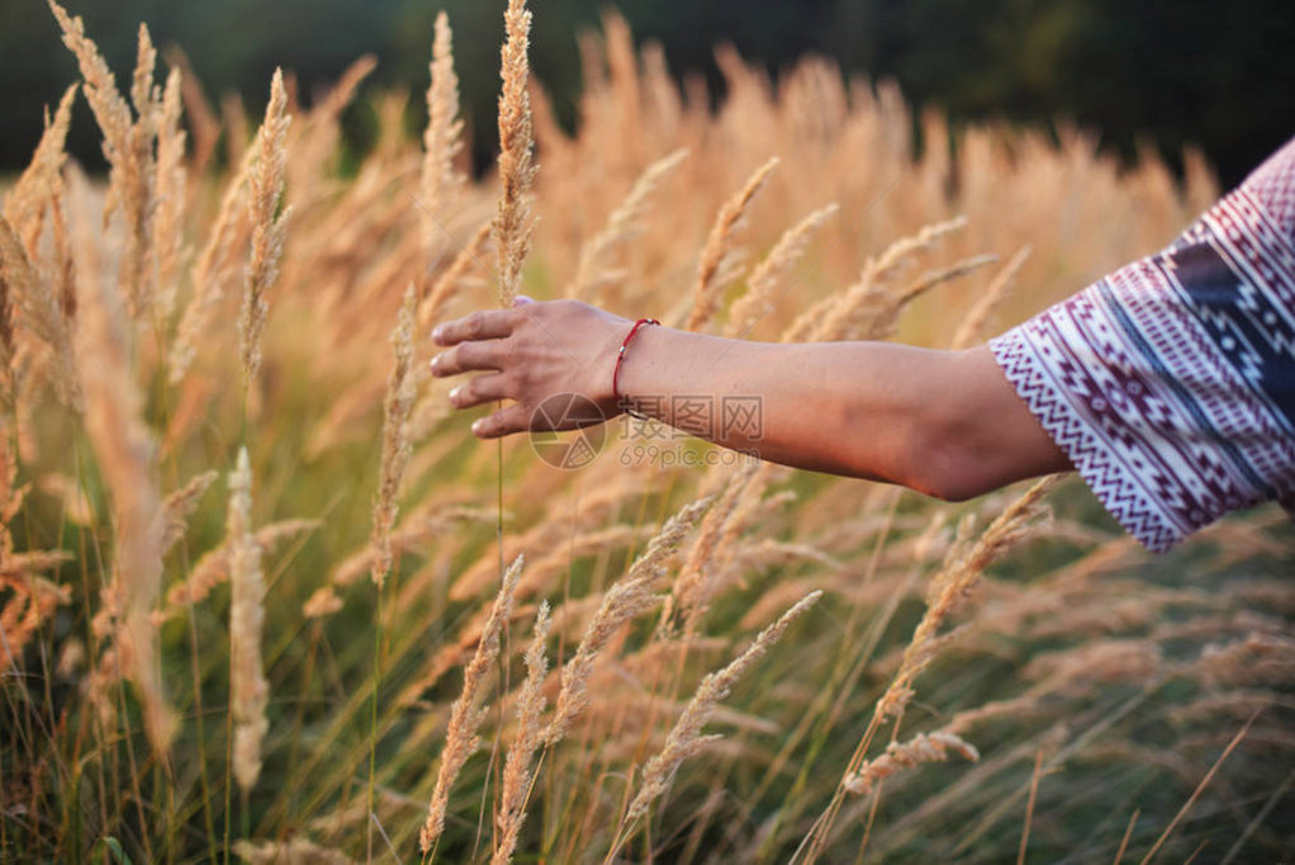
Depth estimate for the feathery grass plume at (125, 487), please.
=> 42.4 cm.
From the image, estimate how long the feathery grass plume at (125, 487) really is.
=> 22.3 cm.
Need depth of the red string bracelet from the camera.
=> 67.7 cm.
